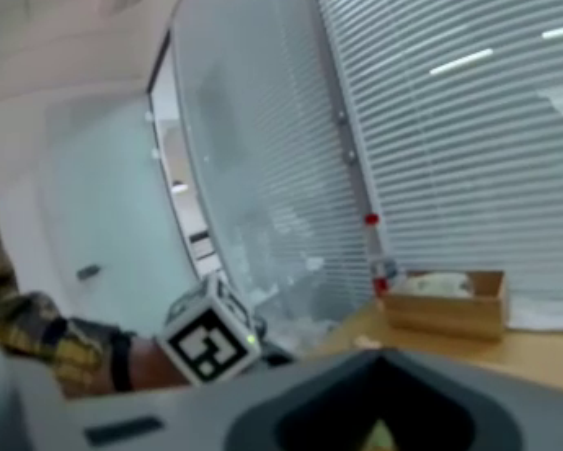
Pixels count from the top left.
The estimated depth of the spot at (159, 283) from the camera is 214 centimetres.
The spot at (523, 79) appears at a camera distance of 24 centimetres.
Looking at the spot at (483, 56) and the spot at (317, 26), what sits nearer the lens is the spot at (483, 56).
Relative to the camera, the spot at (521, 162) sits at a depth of 28 centimetres.
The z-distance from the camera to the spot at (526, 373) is 19 centimetres.
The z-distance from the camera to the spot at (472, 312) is 29 centimetres.
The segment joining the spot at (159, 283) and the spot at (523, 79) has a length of 249 centimetres.
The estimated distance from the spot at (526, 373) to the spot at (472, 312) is 13 centimetres.
